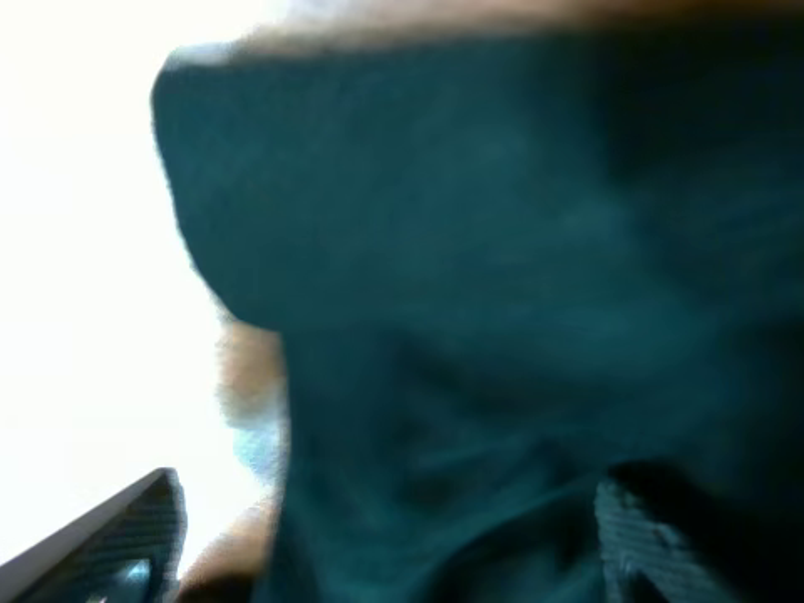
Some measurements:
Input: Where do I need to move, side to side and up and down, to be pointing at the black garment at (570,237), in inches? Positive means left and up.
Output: [-0.9, 1.9]
